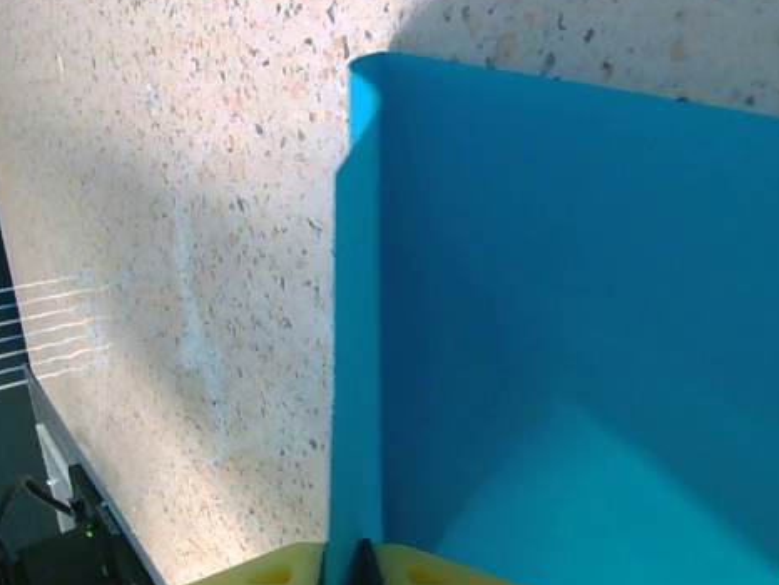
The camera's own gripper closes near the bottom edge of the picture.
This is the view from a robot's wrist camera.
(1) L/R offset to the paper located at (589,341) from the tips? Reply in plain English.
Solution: Measured left/right from the fingertips, the paper located at (589,341) sits 0.04m to the right.
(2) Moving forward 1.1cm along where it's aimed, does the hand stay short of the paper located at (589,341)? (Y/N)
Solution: Y
